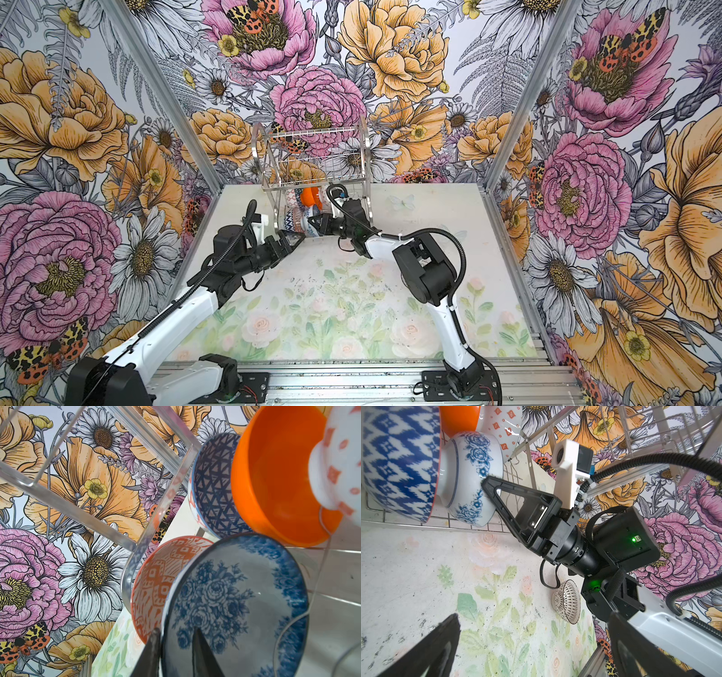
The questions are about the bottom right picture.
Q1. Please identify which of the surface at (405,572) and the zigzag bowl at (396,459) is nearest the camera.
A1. The zigzag bowl at (396,459).

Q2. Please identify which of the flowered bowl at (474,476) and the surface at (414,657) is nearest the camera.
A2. The surface at (414,657).

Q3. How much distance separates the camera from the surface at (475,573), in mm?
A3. 281 mm.

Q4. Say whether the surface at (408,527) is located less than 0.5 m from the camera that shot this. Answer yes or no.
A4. Yes.

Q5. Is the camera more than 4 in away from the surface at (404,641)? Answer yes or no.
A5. Yes.

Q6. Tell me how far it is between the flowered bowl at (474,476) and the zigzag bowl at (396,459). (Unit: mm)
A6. 62 mm.

